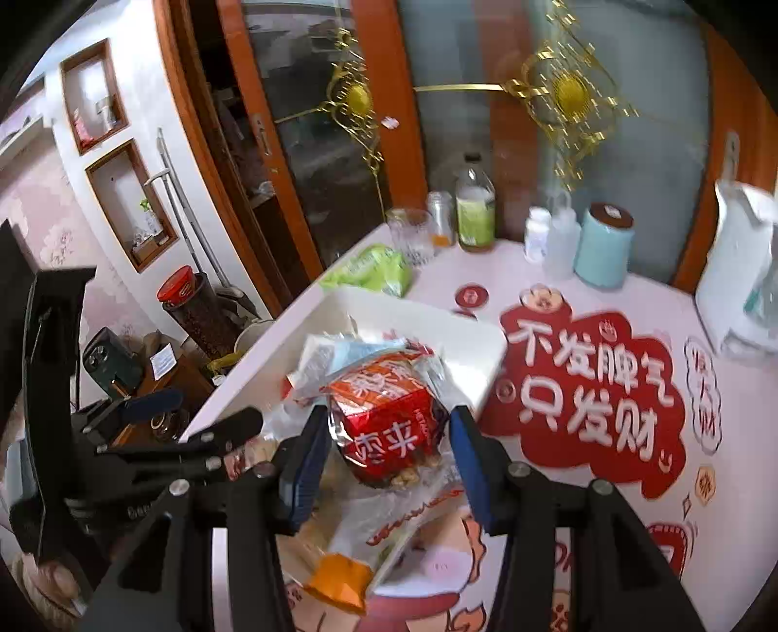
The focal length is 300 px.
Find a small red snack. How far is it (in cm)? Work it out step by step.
Location: (387, 424)
Edges: (338, 443), (438, 401)
Size in pixels = √((438 - 338)² + (443 - 401)²) = 108 px
Real size ≈ 4.1 cm
Depth = focal length × real size / size in pixels = 300 × 4.1 / 108 = 11.4 cm
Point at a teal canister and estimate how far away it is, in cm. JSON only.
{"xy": [606, 233], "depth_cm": 36.7}
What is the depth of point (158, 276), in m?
1.11
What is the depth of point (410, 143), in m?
0.52
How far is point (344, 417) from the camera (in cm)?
10.3
